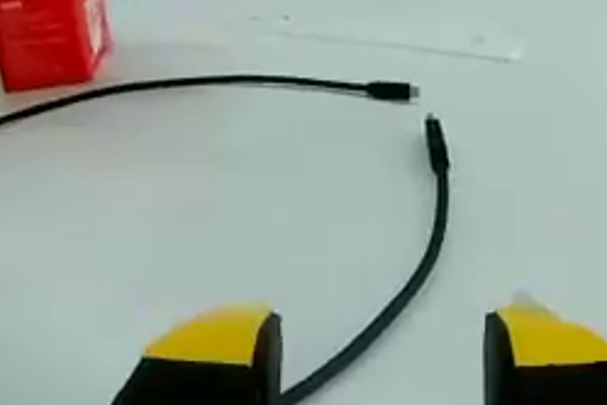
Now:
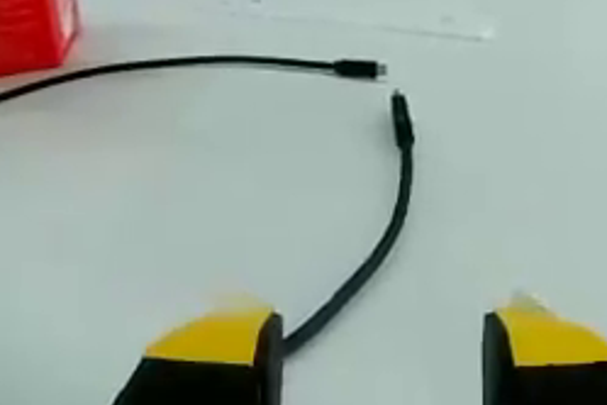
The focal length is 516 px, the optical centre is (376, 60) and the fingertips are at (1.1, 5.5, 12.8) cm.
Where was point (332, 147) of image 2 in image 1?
[364, 171]
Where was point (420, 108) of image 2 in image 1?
[454, 130]
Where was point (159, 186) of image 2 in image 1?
[190, 208]
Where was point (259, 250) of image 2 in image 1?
[291, 276]
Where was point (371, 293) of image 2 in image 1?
[404, 325]
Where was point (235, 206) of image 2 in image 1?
[267, 230]
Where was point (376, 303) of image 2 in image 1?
[408, 335]
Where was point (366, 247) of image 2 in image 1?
[402, 276]
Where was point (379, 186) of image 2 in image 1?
[413, 211]
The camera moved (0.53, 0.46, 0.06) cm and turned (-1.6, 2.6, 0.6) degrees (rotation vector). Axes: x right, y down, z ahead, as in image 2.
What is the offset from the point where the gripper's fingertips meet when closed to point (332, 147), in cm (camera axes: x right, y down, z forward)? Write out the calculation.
Same point in image 1: (364, 171)
Lens distortion: small
Without the rotation = (364, 171) rotated by (1.6, -2.6, -0.6) degrees = (342, 156)
Parallax in x = 342 - 332 = 10 px
Pixels from centre = 342 - 376 = -34 px
Depth = (focal length * move right - pixels from centre * move ahead) / parallax = (516 * 0.53 - (-34) * 0.06) / 10 = (273.48 - (-2.04)) / 10 = 275.52 / 10 = 27.6 cm
Right of the camera = (x - centre x) * depth / focal length = (332 - 376) * 27.6 / 516 = -2.4 cm
Down from the camera = (y - centre y) * depth / focal length = (147 - 60) * 27.6 / 516 = 4.7 cm
Offset = (right, down, depth) - fingertips = (-2.4, 4.7, 27.6) - (1.1, 5.5, 12.8) = (-3.5, -0.8, 14.8) cm
If I closed now, would that point be between the fingertips? no
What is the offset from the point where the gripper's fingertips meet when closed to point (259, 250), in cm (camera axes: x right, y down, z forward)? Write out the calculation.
Same point in image 1: (291, 276)
Lens distortion: too large to triangulate
Estimated depth ~ 20.0 cm
Right of the camera ~ -4.8 cm
Down from the camera ~ 7.8 cm
Offset = (right, down, depth) - fingertips = (-4.8, 7.8, 20.0) - (1.1, 5.5, 12.8) = (-5.9, 2.3, 7.2) cm
If I closed now, would that point be between the fingertips? no
